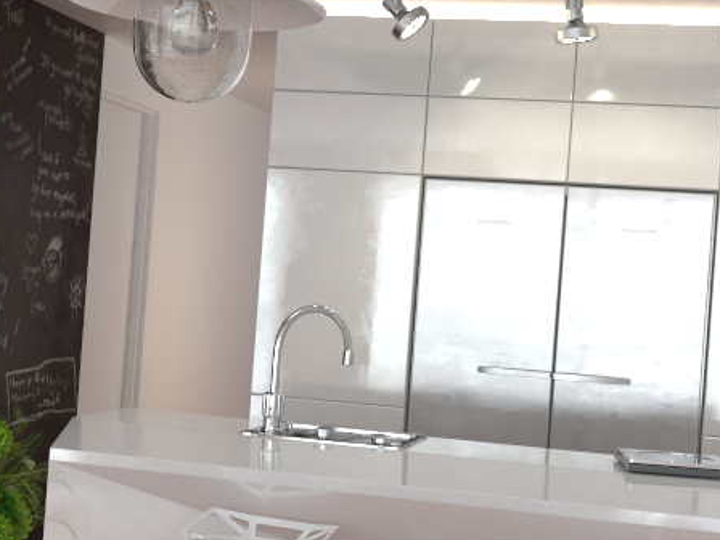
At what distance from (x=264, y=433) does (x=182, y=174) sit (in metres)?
4.09

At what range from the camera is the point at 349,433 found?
4.62 m

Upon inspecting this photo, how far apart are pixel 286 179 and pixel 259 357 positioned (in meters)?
0.72

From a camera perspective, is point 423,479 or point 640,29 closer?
point 423,479

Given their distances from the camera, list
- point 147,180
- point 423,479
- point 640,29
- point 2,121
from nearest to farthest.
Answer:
point 423,479
point 640,29
point 2,121
point 147,180

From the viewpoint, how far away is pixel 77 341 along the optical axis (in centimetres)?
686

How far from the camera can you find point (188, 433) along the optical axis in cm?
421

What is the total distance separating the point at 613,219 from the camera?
17.8ft

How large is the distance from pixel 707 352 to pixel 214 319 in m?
4.14

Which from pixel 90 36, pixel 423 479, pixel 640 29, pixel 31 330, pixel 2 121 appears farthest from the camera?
pixel 90 36

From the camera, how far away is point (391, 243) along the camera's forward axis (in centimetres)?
561

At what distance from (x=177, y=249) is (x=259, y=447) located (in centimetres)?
420

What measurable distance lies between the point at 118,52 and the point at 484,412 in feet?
9.33

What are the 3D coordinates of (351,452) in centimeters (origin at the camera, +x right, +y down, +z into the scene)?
(-3, 52, 405)

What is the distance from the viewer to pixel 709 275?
538 cm

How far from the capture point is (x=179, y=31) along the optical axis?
1.92 meters

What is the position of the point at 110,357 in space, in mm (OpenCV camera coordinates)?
(-1320, 462, 7504)

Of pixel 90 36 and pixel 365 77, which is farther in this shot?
pixel 90 36

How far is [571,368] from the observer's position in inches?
215

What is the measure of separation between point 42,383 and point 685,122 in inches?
122

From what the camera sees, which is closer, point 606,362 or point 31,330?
point 606,362

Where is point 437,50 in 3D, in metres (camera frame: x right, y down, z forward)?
(0.30, -0.86, 5.59)

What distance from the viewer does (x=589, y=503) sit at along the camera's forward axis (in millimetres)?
3537
